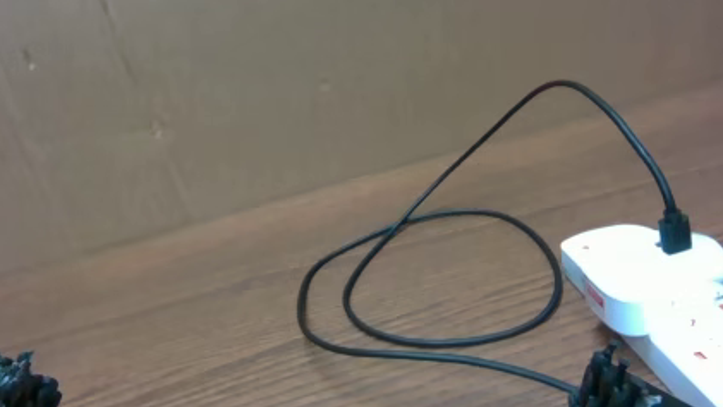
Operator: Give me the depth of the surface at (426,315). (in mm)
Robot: approximately 406 mm
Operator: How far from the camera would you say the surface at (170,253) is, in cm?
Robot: approximately 59 cm
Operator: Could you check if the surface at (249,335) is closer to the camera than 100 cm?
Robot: yes
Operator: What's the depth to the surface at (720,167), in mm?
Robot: approximately 495 mm
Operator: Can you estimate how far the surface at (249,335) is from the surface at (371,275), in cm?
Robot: approximately 11 cm
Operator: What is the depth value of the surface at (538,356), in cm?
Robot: approximately 35 cm
